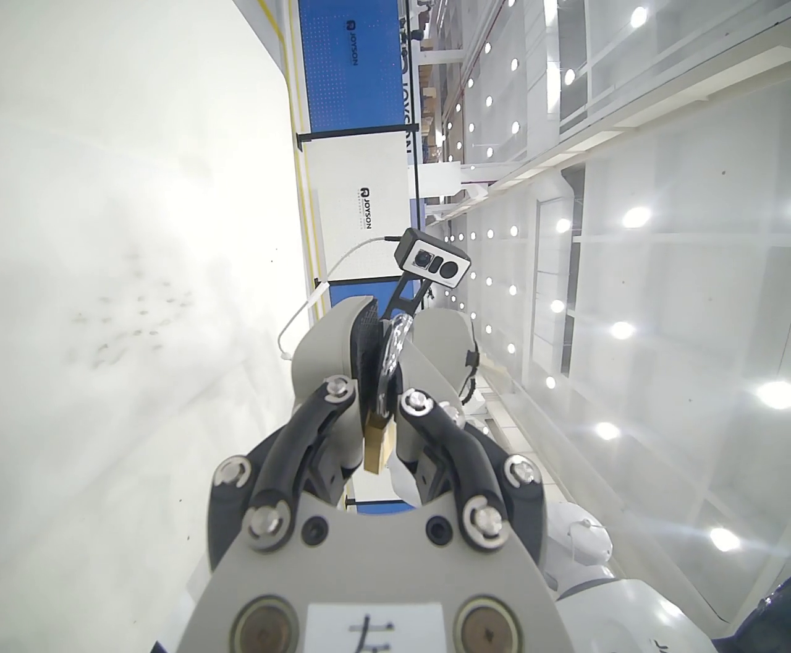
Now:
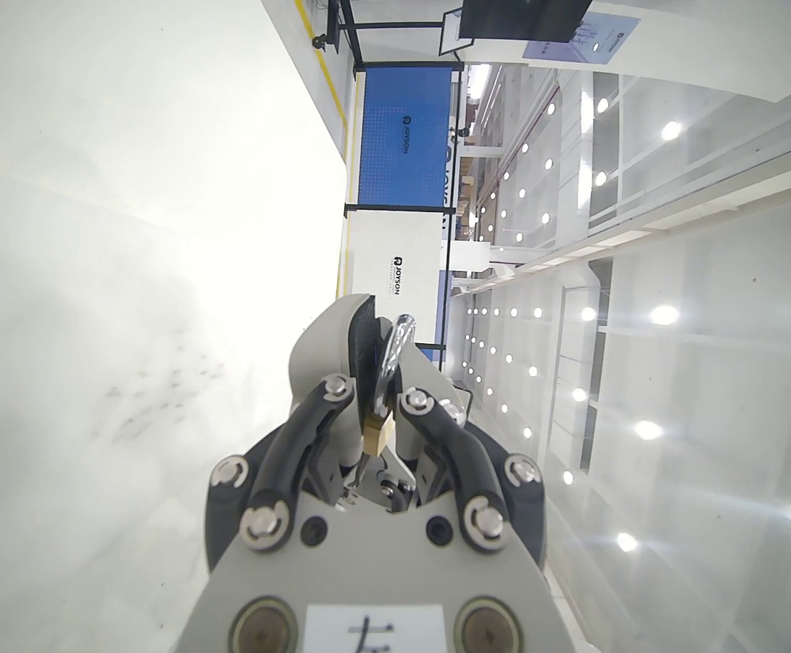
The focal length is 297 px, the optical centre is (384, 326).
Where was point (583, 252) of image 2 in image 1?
[555, 161]
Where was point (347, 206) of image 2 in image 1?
[300, 137]
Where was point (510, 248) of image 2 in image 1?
[481, 166]
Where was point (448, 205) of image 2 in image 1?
[411, 122]
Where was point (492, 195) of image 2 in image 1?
[457, 107]
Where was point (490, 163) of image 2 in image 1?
[452, 70]
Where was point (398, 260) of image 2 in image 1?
[365, 191]
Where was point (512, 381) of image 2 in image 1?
[494, 302]
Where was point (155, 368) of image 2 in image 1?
[117, 294]
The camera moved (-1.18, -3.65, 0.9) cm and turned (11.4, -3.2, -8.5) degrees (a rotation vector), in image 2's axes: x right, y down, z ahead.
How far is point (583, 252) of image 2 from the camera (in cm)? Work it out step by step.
In image 1: (555, 161)
Lens distortion: small
Corrected for the turn = (555, 161) rotated by (-11.4, 3.2, 8.5) degrees = (581, 253)
Parallax in x = 581 − 583 = -2 px, too small to triangulate
Depth ≈ 674.5 cm
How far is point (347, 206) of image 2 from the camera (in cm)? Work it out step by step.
In image 1: (300, 137)
Lens distortion: small
Corrected for the turn = (300, 137) rotated by (-11.4, 3.2, 8.5) degrees = (346, 205)
Parallax in x = 346 − 347 = -1 px, too small to triangulate
Depth ≈ 301.1 cm
